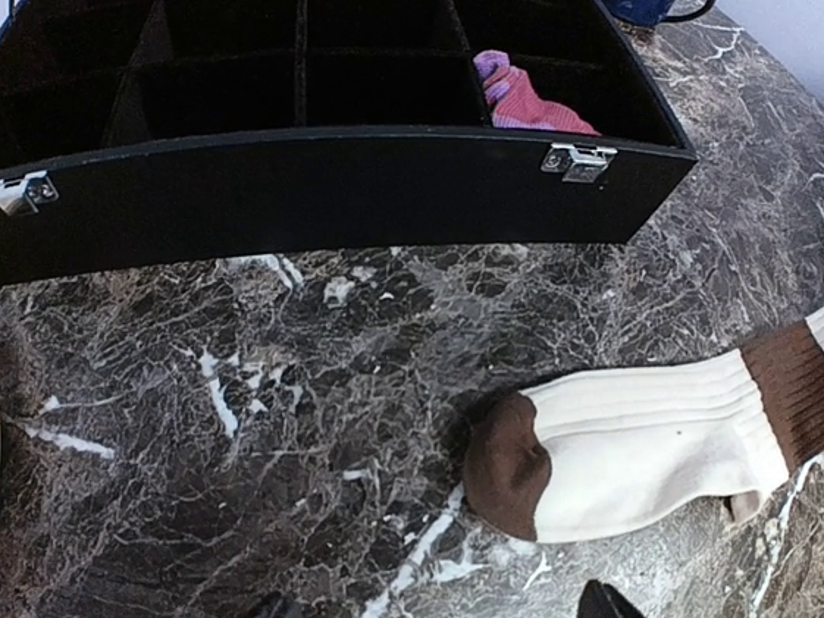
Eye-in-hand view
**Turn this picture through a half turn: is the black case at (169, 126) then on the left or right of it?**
right

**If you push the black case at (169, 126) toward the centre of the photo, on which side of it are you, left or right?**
left

